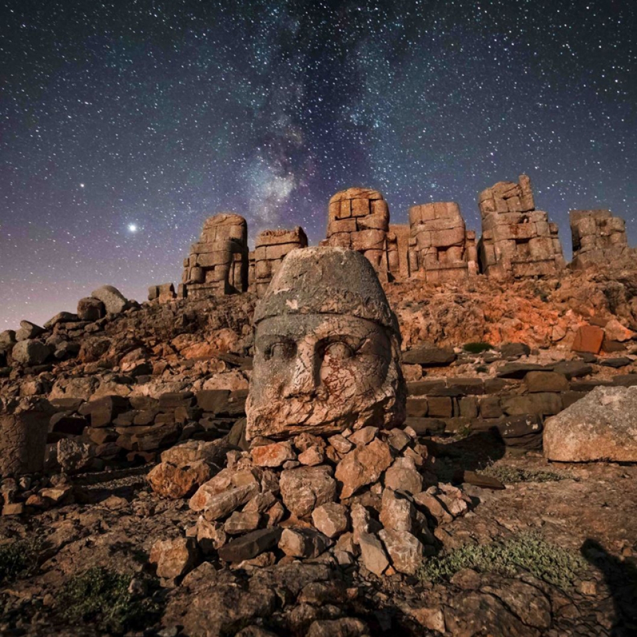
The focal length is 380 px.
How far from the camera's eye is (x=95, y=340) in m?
12.1

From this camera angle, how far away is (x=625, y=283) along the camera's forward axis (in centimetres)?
1059

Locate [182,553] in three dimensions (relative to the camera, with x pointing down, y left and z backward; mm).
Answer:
(1435, 834, -2340)

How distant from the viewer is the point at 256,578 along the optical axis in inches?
84.7

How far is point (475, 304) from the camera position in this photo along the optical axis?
35.2 ft

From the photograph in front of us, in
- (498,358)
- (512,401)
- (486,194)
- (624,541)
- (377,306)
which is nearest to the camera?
(624,541)

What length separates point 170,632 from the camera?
173 centimetres

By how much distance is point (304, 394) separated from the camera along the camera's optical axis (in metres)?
3.35

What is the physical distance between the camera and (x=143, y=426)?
8.62 metres

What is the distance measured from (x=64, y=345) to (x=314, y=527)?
1225cm

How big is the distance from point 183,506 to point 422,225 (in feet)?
41.6

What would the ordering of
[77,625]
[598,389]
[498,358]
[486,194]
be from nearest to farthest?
[77,625], [598,389], [498,358], [486,194]

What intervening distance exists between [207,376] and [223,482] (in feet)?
22.9

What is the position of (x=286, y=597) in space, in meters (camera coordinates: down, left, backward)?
(1.45, 0.16, -1.99)

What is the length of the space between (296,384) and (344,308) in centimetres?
82

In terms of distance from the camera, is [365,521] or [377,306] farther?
[377,306]

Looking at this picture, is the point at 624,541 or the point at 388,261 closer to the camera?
the point at 624,541

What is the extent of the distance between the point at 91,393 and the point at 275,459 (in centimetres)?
863

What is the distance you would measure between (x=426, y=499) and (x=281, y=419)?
137 centimetres

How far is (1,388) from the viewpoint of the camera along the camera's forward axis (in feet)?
34.8

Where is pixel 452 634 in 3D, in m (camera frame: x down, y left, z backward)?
(1.49, -0.64, -1.81)

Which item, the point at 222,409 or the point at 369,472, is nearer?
the point at 369,472

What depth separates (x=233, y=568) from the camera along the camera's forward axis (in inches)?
91.7
